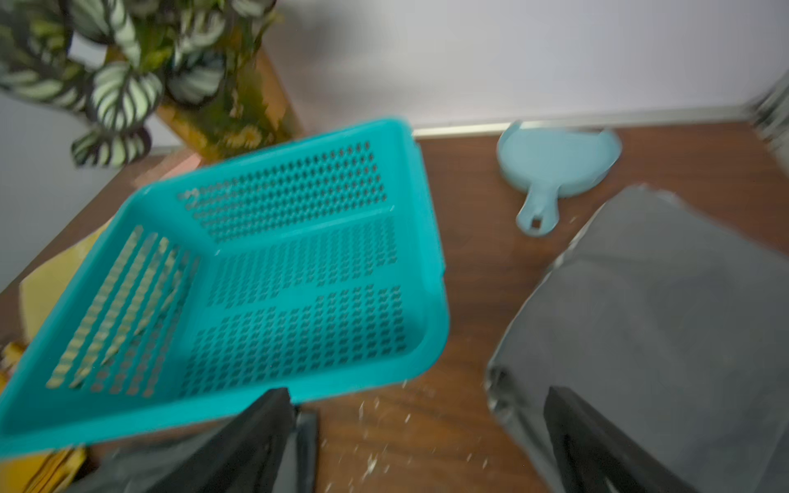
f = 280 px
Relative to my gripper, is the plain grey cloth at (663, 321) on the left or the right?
right
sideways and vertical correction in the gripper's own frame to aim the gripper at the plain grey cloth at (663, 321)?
0.220 m right, 0.067 m down
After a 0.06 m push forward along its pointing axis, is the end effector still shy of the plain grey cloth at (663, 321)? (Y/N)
Y
